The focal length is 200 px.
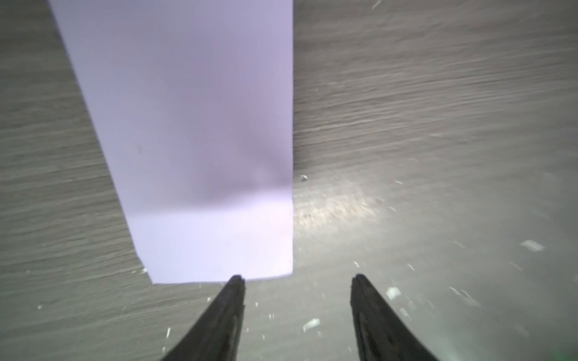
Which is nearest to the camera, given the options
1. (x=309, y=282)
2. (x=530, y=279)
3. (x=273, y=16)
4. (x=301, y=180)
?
(x=273, y=16)

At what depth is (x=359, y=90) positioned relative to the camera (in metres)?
0.119

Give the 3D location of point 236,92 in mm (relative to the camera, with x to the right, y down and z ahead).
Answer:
(-32, -41, 110)

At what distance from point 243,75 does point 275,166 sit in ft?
0.166

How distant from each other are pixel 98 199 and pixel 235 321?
0.105 meters

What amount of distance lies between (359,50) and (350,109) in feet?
0.097

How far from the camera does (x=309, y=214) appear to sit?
139 mm

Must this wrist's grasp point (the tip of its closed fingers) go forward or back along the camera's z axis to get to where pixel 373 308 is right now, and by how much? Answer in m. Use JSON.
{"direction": "back", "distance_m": 0.024}

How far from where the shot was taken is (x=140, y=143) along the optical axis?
0.364 ft

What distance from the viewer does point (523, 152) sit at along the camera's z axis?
0.149 meters

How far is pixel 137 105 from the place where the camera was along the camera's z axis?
0.345ft

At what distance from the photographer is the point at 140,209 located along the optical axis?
0.399 ft

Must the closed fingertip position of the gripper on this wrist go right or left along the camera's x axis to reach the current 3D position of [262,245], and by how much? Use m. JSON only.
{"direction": "left", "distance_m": 0.022}

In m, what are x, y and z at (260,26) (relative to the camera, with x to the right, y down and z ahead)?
(-0.018, -0.069, 0.102)

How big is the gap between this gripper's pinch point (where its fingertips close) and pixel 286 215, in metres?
0.049

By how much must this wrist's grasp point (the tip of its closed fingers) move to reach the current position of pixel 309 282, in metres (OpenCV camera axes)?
(0.012, 0.030, 0.064)

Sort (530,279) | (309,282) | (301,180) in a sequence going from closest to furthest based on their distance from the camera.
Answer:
(301,180)
(309,282)
(530,279)

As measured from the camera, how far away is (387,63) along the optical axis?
11.7 centimetres

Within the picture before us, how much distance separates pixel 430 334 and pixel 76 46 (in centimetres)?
33.0

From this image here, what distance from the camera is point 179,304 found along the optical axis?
0.147 metres

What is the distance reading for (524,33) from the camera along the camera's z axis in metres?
0.122

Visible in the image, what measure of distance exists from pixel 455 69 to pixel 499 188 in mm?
99

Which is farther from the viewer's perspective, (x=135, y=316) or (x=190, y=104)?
(x=135, y=316)

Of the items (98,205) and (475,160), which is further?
(475,160)

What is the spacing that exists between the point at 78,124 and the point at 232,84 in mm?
81

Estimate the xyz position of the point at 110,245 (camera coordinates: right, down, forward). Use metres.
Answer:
(-0.116, 0.043, 0.126)

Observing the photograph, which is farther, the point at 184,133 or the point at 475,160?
the point at 475,160
